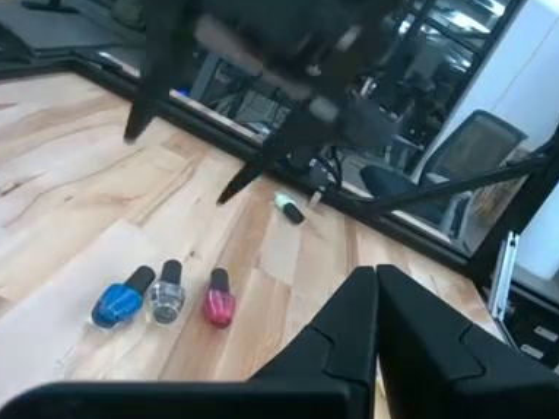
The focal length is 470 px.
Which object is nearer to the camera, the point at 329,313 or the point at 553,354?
the point at 329,313

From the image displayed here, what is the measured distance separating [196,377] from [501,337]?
47.6 centimetres

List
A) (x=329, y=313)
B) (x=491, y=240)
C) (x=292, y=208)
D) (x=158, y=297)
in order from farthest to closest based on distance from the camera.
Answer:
(x=491, y=240) > (x=292, y=208) > (x=158, y=297) > (x=329, y=313)

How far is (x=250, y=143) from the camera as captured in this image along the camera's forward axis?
789 millimetres

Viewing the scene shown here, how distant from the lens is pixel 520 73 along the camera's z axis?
351.4 centimetres

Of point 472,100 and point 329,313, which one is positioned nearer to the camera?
point 329,313

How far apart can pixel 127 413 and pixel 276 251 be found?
504 millimetres

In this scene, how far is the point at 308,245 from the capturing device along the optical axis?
23.25 inches

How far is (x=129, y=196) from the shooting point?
0.49 m

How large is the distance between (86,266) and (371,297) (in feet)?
1.10

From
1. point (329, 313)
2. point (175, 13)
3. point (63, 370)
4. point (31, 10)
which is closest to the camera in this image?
point (329, 313)

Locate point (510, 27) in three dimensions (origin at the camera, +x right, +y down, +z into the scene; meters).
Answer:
(1.802, -1.429, 3.471)

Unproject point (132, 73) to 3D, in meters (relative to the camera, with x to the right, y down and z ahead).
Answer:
(-0.242, -0.227, 0.817)

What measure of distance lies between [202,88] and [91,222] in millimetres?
1967

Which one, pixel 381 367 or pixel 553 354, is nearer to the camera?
pixel 381 367

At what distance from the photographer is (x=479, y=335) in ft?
0.22

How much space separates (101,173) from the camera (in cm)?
50.9

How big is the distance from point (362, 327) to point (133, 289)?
1.012 ft

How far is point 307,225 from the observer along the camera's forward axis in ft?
2.12

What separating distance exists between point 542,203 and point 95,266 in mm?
668

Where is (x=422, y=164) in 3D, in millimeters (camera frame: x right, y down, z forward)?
(908, -286, 2902)

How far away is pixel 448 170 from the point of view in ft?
9.01

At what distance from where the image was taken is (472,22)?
3547 millimetres
